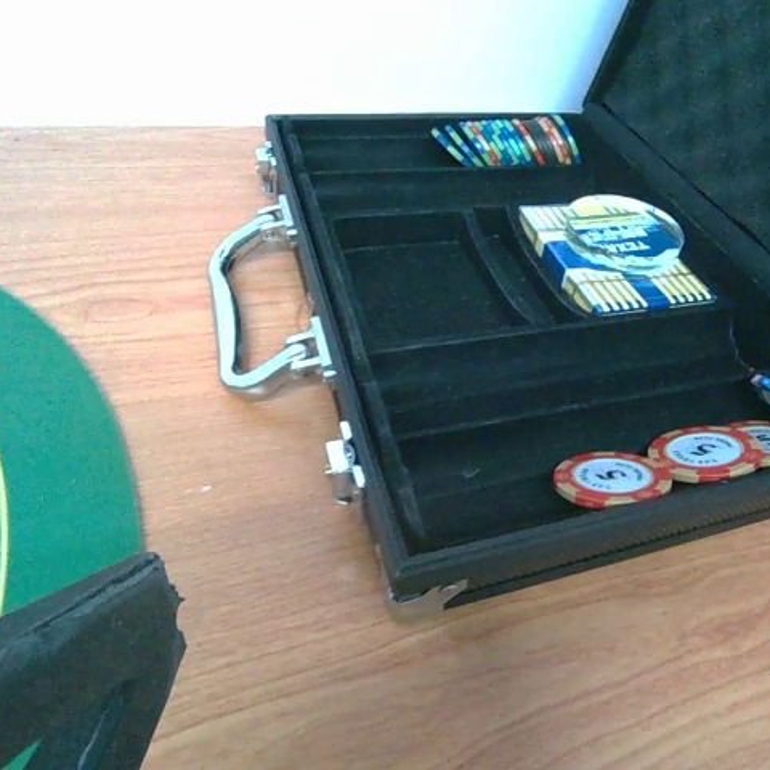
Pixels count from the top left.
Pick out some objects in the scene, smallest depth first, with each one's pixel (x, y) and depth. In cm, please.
red poker chip: [605, 478]; 21.6 cm
red poker chip: [703, 453]; 22.9 cm

